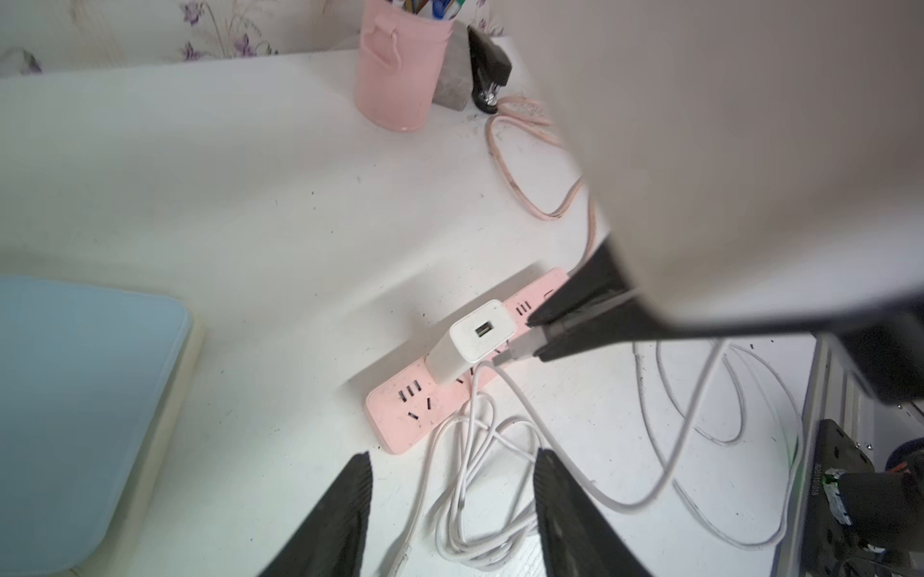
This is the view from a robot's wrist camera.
What's the span of the white adapter along its longest direction?

6.9 centimeters

I'm about to grab the white adapter. How wide is it?

2.6 centimeters

The pink power strip is how far from the camera?

22.5 centimeters

Estimate the true distance between the pink power strip located at [409, 403] and the pink pen cup located at [402, 41].

30.4 centimeters

